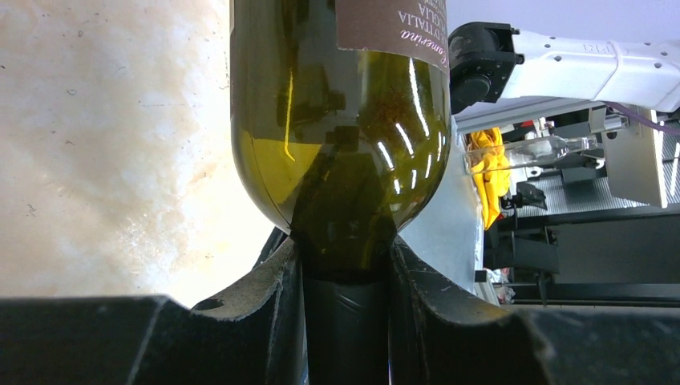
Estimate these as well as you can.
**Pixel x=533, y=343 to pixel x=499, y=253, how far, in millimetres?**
I'd say 3770 millimetres.

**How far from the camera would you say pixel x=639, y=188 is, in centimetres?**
Pixel x=639, y=188 sits about 88.5 centimetres away.

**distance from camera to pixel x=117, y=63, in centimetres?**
16.8 centimetres from the camera.

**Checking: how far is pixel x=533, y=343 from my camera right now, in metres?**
It's roughly 0.035 metres from the lens.

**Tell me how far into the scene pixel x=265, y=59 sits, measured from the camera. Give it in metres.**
I'd say 0.096 metres.

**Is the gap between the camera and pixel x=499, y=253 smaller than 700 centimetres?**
Yes

